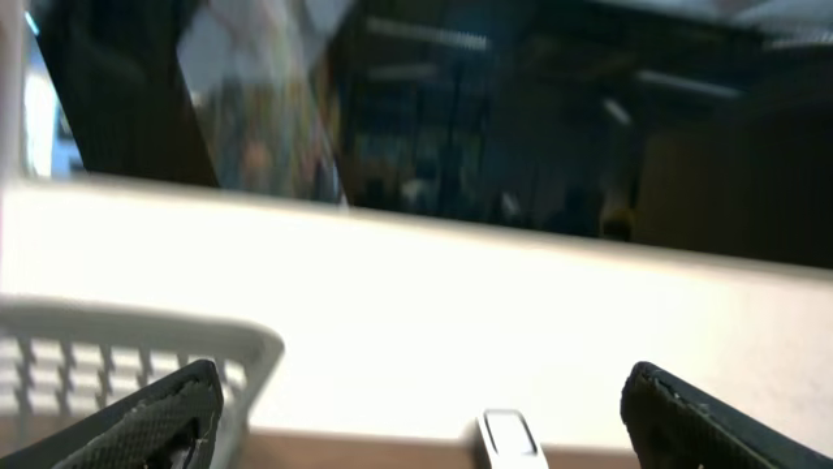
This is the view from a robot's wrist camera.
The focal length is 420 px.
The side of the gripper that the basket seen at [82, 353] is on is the left.
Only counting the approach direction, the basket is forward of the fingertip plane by 0.222m.
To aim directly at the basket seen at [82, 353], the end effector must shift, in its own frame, down.
